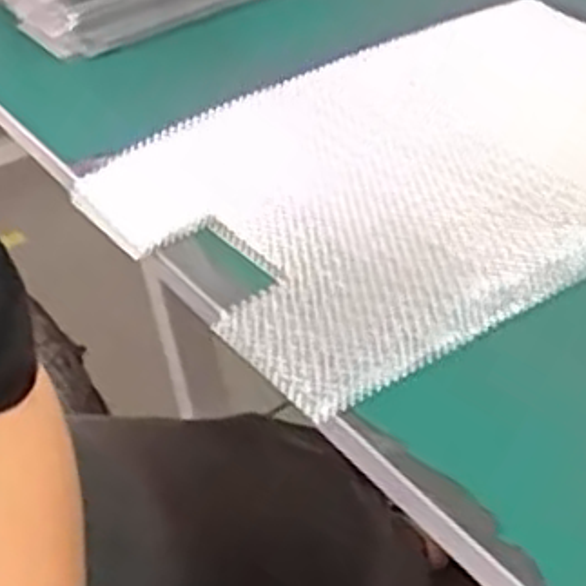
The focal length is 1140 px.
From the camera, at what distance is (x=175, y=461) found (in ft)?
2.12

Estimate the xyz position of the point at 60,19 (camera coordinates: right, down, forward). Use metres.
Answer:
(-0.155, -0.183, 0.756)

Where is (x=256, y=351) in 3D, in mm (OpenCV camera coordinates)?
(-15, 24, 479)

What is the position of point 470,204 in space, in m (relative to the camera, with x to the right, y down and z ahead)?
(0.086, -0.043, 0.544)

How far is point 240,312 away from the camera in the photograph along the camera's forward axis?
0.51 m

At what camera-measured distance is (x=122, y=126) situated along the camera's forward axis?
0.94 meters

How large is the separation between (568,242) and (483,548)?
0.17 metres

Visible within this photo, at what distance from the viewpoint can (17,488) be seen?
0.40 m

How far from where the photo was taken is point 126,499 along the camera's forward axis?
2.034 feet

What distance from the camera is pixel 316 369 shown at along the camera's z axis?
46.4 cm

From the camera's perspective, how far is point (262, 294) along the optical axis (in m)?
0.51

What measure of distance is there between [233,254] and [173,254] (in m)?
0.03

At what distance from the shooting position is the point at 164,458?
647 mm

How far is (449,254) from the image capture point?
0.51 m
